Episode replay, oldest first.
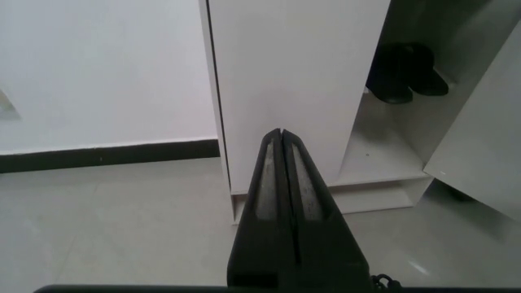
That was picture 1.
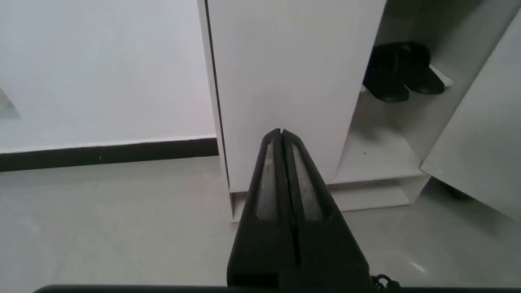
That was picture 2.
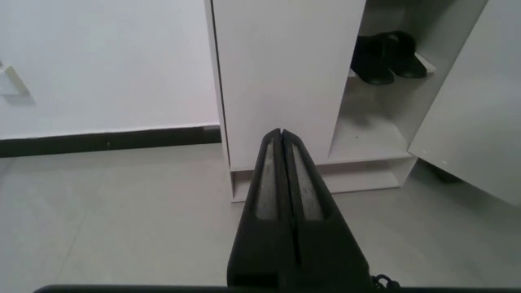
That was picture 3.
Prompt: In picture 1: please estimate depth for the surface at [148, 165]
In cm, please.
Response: Approximately 80.3 centimetres

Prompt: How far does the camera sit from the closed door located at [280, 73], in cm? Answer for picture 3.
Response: Approximately 46.2 centimetres

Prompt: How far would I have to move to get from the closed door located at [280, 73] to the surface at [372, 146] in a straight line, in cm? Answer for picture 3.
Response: Approximately 36.6 centimetres

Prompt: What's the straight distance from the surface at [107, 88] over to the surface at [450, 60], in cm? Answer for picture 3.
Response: Approximately 81.5 centimetres

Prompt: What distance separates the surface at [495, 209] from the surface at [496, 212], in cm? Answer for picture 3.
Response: Approximately 1.0 centimetres

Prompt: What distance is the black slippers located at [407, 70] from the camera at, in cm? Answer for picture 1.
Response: Approximately 52.9 centimetres

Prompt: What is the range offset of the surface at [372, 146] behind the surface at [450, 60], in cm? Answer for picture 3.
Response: Approximately 16.8 centimetres

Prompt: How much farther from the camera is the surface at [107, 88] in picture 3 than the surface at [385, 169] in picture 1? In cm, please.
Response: 9.5 centimetres

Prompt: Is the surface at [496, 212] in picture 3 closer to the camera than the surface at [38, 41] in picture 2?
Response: No

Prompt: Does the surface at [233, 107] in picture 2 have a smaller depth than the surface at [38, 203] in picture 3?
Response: Yes

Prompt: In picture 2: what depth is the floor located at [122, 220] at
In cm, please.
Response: Approximately 68.1 centimetres

